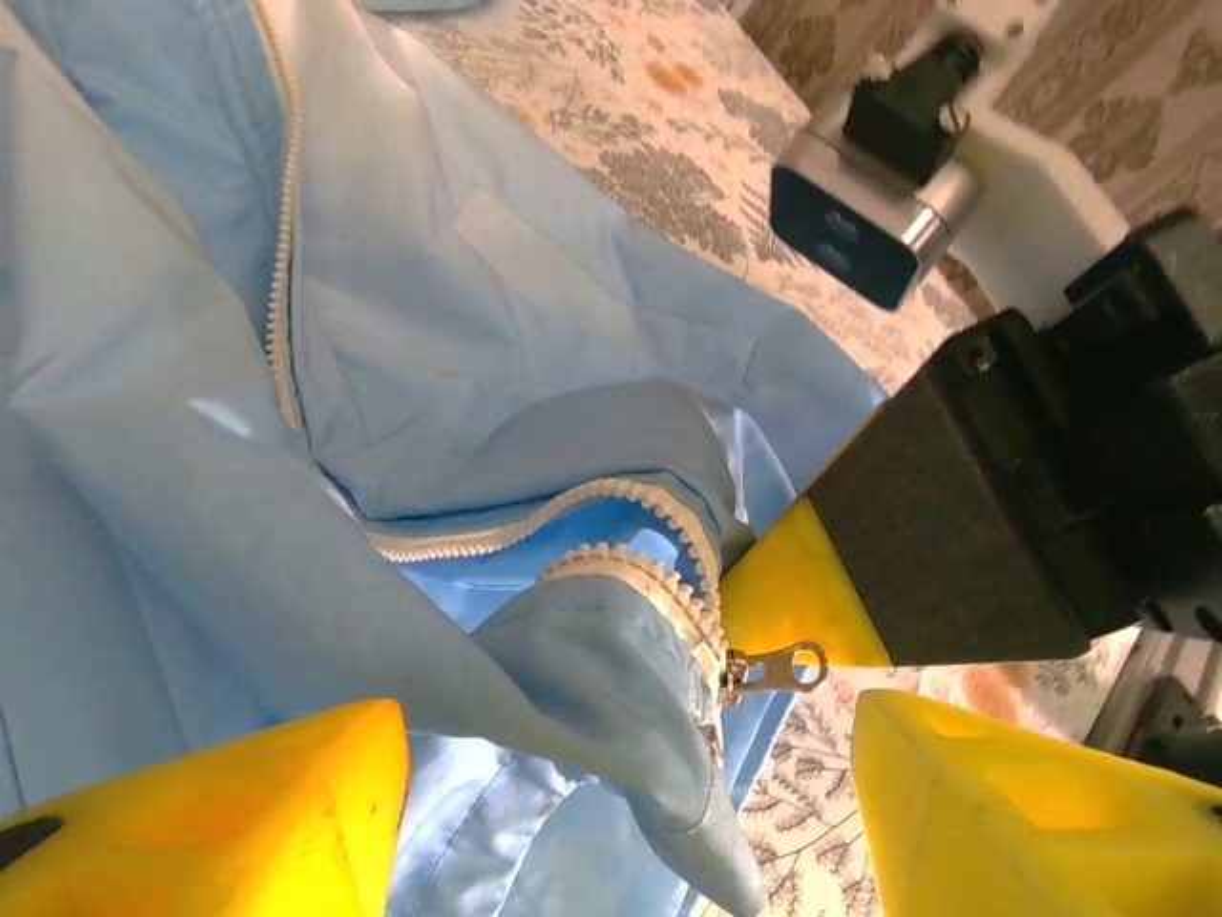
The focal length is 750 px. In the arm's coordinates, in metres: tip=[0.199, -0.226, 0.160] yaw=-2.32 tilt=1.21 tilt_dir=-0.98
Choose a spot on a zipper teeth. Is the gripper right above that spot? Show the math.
Zipper teeth: pixel (277, 300)
Going straight down, the gripper lands at: (566, 770)
Offset right in the picture ≈ -0.066 m
Offset up in the picture ≈ 0.161 m
Picture right, in the arm's axes = (cos(yaw), sin(yaw)) = (cos(-2.32), sin(-2.32)) = (-0.681, -0.732)
Picture up, in the arm's axes = (-sin(yaw), cos(yaw)) = (0.732, -0.681)
Move = offset right · picture right + offset up · picture up = -0.066 · (-0.681, -0.732) + 0.161 · (0.732, -0.681) = (0.163, -0.061) m
New position = tip + move = (0.199, -0.226) + (0.163, -0.061) = (0.362, -0.287) m
Distance to move = √(0.163² + (-0.061)²) = 0.174 m
Lined up (within 0.02 m)? 0.174 ≥ 0.02, so no
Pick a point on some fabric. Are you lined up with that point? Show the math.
Fabric: pixel (201, 597)
Going straight down, the gripper lands at: (566, 770)
Offset right in the picture ≈ -0.054 m
Offset up in the picture ≈ 0.042 m
Picture right, in the arm's axes = (cos(yaw), sin(yaw)) = (cos(-2.32), sin(-2.32)) = (-0.681, -0.732)
Picture up, in the arm's axes = (-sin(yaw), cos(yaw)) = (0.732, -0.681)
Move = offset right · picture right + offset up · picture up = -0.054 · (-0.681, -0.732) + 0.042 · (0.732, -0.681) = (0.068, 0.011) m
New position = tip + move = (0.199, -0.226) + (0.068, 0.011) = (0.267, -0.215) m
Distance to move = √(0.068² + 0.011²) = 0.069 m
Lined up (within 0.02 m)? 0.069 ≥ 0.02, so no
